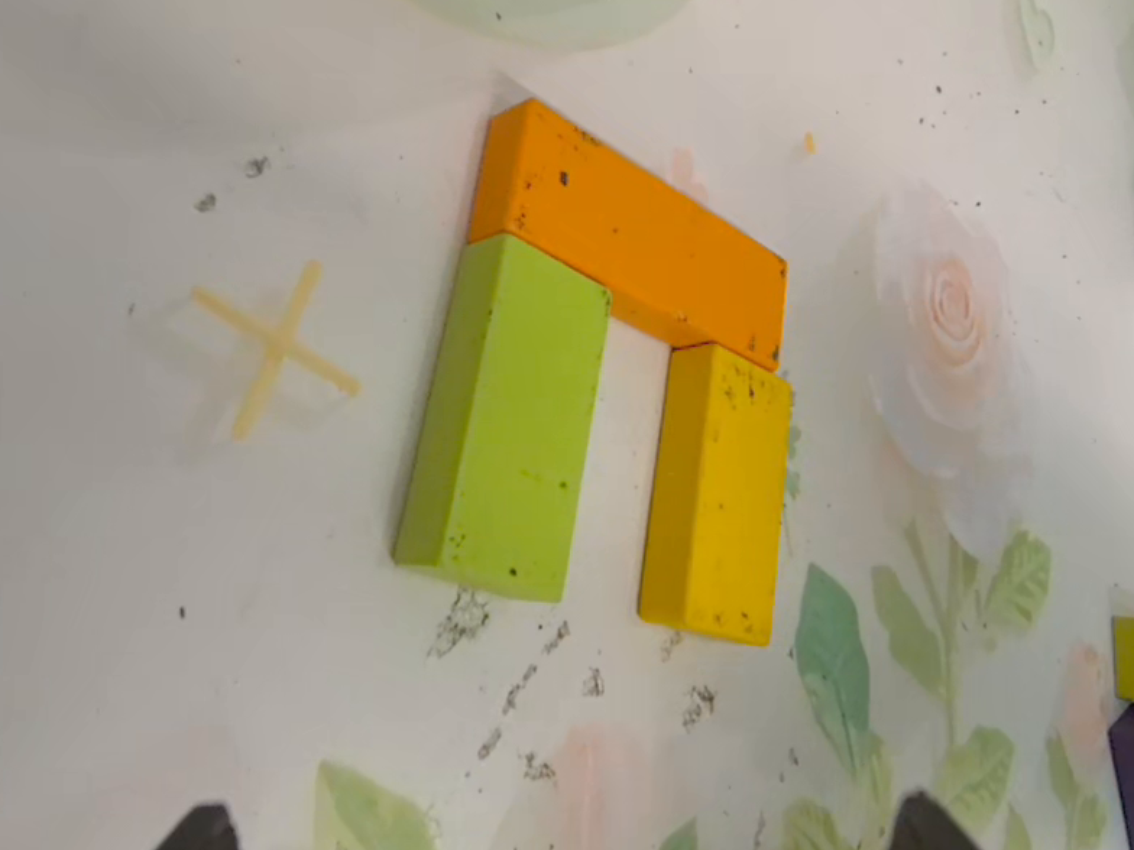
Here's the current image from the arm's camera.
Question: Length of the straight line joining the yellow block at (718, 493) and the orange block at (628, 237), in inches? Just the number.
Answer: 2.3

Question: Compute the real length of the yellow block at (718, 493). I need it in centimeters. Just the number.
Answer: 6.0

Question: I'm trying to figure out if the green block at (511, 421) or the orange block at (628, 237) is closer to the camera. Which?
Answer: green block

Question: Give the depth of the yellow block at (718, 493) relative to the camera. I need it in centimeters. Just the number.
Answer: 21.7

